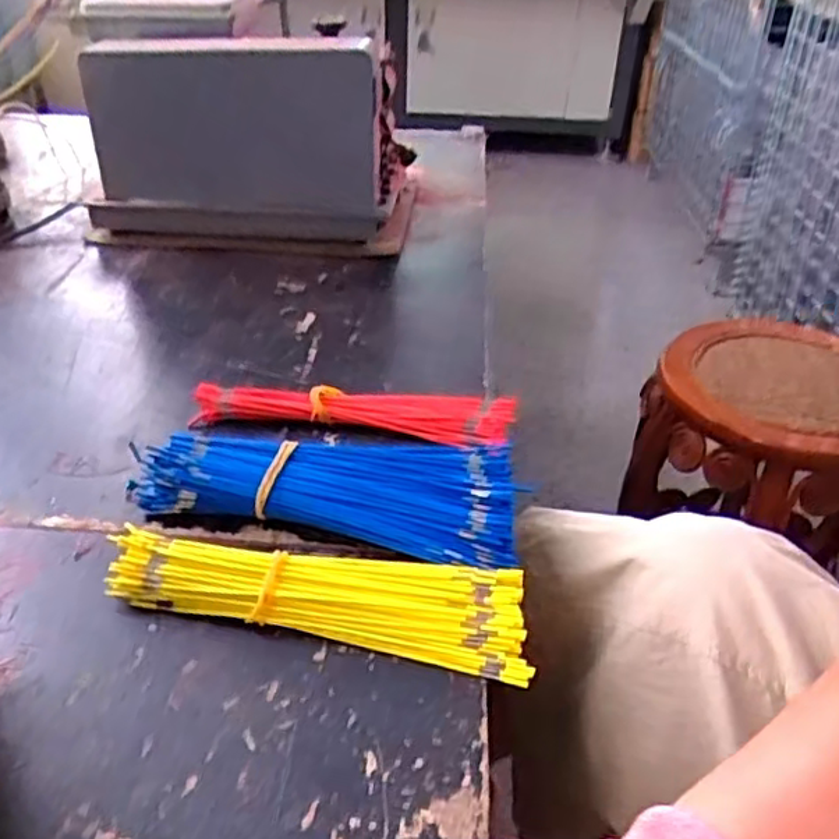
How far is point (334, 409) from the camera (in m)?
0.60
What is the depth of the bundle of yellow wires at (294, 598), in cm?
47.0
